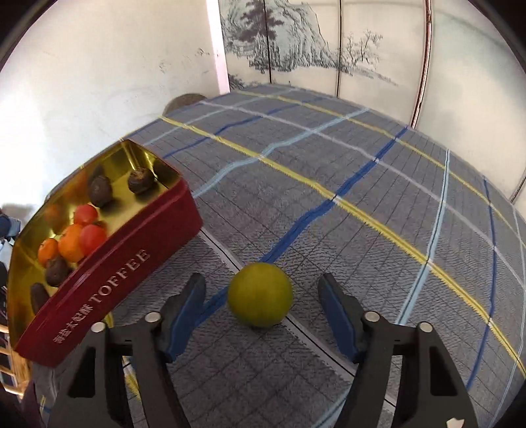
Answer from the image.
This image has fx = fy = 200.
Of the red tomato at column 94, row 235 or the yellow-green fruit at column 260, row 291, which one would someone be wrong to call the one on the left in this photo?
the yellow-green fruit
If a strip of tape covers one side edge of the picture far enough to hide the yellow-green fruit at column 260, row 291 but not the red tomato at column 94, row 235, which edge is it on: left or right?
right
